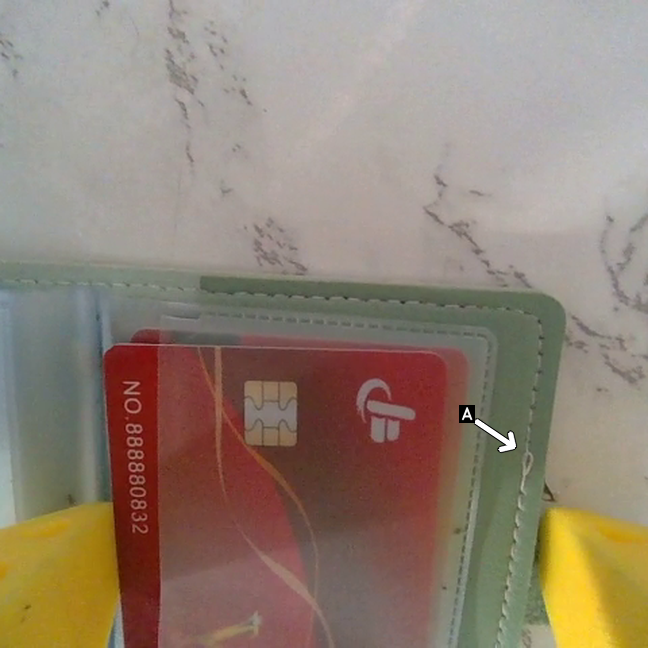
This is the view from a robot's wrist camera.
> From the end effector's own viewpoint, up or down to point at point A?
up
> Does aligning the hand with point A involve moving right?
yes
